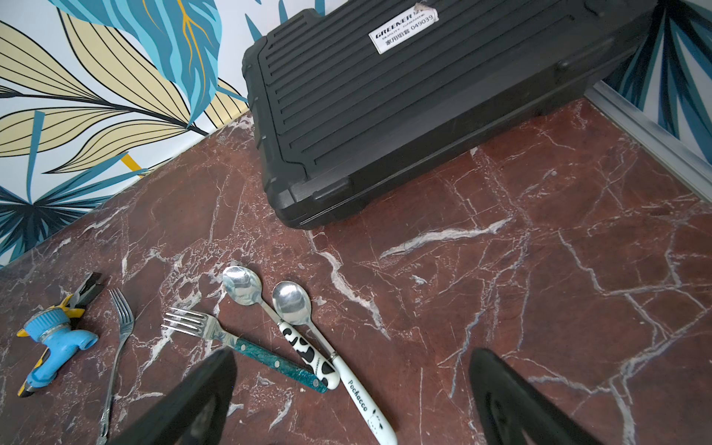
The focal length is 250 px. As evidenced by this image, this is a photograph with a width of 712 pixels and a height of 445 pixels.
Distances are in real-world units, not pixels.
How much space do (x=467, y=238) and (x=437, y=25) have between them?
201 mm

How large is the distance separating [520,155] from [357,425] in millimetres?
288

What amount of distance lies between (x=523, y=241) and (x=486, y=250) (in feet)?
0.103

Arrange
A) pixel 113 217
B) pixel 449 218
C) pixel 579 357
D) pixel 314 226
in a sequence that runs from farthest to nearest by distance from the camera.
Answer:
pixel 113 217, pixel 314 226, pixel 449 218, pixel 579 357

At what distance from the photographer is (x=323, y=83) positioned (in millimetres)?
277

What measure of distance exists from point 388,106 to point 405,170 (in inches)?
2.31

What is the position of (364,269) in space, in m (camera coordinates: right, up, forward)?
(0.015, -0.051, 0.269)

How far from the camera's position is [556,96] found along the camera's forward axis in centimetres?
23.1

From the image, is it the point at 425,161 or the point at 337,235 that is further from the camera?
the point at 337,235

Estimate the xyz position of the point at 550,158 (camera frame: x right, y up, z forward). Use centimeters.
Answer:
(19.7, 5.4, 24.5)

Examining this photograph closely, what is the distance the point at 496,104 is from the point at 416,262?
0.152 meters

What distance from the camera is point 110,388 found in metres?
0.325

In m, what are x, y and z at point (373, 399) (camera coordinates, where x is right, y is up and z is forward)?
(0.021, -0.152, 0.224)

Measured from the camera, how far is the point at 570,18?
204 mm

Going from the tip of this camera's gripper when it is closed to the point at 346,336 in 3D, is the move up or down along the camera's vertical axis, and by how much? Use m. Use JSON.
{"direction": "down", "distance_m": 0.060}

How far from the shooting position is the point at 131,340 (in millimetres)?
343

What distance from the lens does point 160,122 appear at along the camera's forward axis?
44.1 centimetres

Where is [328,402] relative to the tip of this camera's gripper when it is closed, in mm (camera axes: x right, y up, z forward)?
(-21, -111, 140)

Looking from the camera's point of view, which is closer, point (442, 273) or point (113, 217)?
point (442, 273)

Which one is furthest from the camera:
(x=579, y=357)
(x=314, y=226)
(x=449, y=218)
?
(x=314, y=226)

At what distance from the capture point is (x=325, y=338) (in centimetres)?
25.7

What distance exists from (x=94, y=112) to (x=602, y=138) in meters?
0.676

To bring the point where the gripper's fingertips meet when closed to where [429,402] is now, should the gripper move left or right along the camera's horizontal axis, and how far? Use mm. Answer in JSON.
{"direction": "right", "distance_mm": 66}

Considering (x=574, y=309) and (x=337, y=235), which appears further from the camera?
(x=337, y=235)

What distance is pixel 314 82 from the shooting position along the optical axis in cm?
28.2

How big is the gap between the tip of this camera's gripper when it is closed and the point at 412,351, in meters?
0.156

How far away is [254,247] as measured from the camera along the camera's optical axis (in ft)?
1.077
